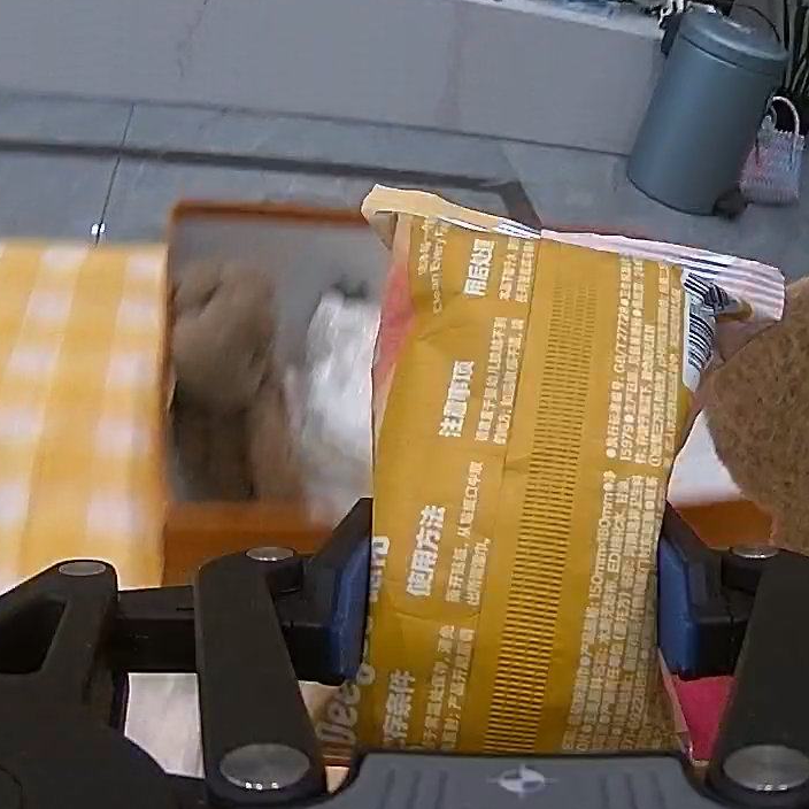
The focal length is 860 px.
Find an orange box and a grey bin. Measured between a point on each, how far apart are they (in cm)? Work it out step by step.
Orange box: at (241, 523), depth ≈ 28.2 cm
Grey bin: at (706, 109), depth ≈ 169.9 cm
Gap across the image ≈ 68.3 cm
Depth gap = 169.9 − 28.2 = 141.7 cm
Total distance = √(gap across the image² + depth gap²) = √(68.3² + 141.7²) = 157.3 cm
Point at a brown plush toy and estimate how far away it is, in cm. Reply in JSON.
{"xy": [223, 374], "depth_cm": 34.5}
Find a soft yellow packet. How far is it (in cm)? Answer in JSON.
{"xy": [522, 464], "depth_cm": 12.9}
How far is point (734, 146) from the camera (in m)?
1.750
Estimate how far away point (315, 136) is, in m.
1.667
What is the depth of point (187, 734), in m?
0.309
